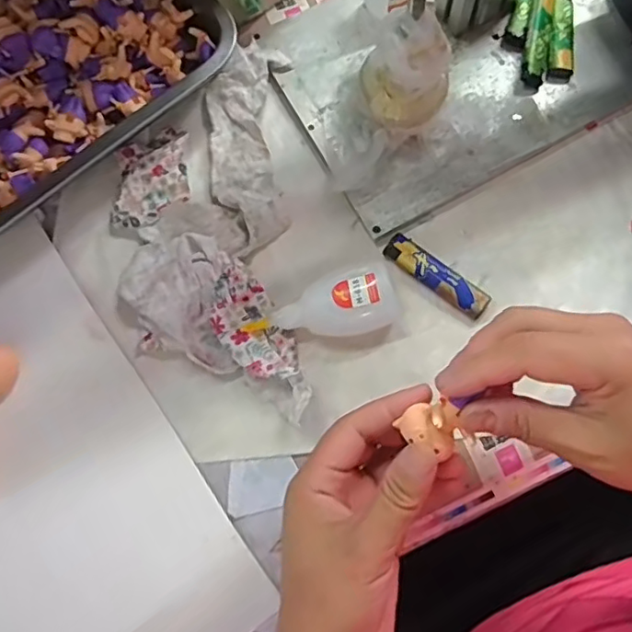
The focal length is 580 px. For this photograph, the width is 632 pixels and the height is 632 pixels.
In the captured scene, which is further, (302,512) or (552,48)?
(552,48)

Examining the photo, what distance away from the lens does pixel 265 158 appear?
0.43m

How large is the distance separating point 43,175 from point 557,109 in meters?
0.38

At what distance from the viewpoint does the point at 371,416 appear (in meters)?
0.32

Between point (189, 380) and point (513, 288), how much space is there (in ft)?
0.76

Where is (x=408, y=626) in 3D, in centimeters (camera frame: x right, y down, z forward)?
(8.9, 27.4, 57.3)

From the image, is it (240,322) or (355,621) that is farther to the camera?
(240,322)

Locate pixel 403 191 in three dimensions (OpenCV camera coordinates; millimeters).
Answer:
(66, -93, 411)

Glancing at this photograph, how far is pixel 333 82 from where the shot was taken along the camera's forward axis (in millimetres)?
429

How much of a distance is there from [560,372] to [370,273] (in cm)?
15.2

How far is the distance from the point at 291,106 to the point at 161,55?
0.10 meters

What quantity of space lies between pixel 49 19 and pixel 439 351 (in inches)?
14.23

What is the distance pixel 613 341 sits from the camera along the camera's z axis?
0.26m

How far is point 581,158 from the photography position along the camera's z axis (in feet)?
1.38

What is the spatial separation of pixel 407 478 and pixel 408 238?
0.18 m

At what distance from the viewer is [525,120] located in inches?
16.31

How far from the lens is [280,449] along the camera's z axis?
15.48 inches

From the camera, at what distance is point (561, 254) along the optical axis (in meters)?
0.41

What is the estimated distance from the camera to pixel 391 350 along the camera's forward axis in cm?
40.0

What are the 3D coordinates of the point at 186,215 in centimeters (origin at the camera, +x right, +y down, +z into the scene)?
(-9.0, -7.4, 41.2)

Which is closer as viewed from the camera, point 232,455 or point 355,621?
point 355,621
